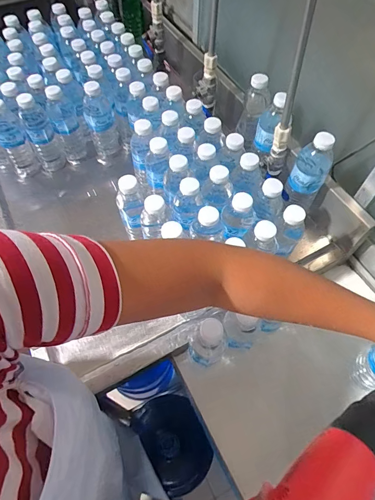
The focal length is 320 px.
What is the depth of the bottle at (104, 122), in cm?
73.9
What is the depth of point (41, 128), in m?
0.685
